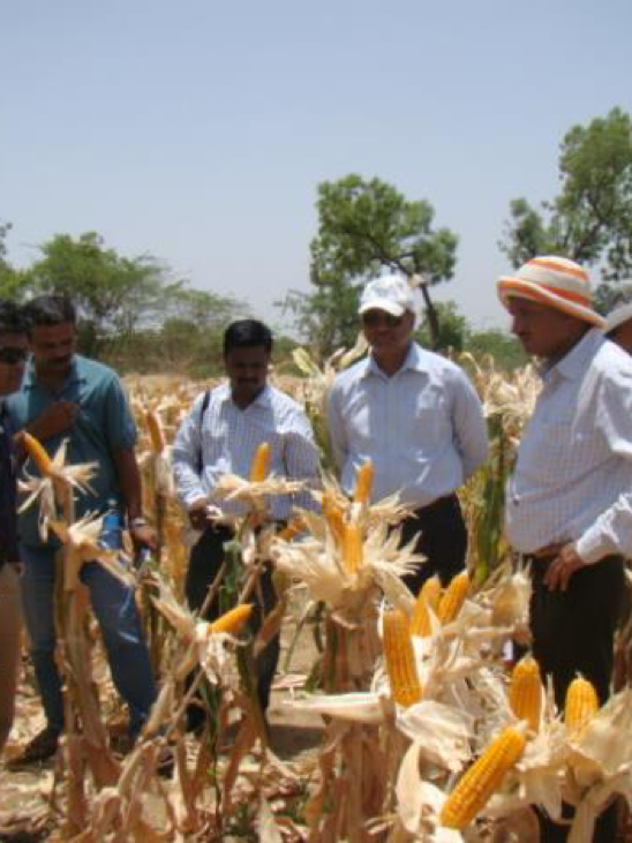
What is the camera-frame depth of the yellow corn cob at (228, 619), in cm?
217.0
